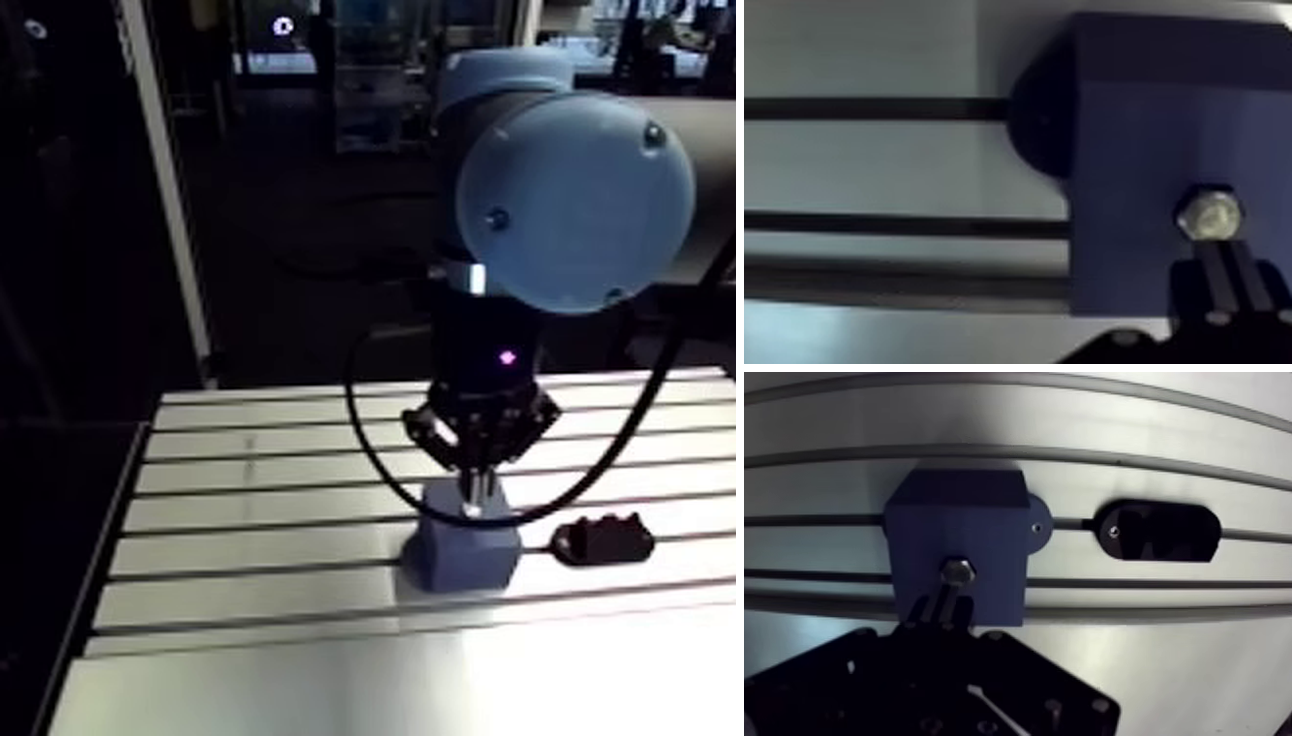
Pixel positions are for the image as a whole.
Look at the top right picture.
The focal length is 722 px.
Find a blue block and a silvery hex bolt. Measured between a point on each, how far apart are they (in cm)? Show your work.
Blue block: pixel (1146, 122), depth: about 18.4 cm
Silvery hex bolt: pixel (1208, 211), depth: about 19.4 cm
Difference in the image plane: about 2.9 cm
Depth difference = 19.4 - 18.4 = 1.0 cm
Distance = sqrt(difference in the image plane^2 + depth difference^2) = sqrt(2.9^2 + 1.0^2) = 3.1 cm
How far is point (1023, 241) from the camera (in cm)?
28.4
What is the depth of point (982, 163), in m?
0.266
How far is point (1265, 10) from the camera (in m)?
0.240
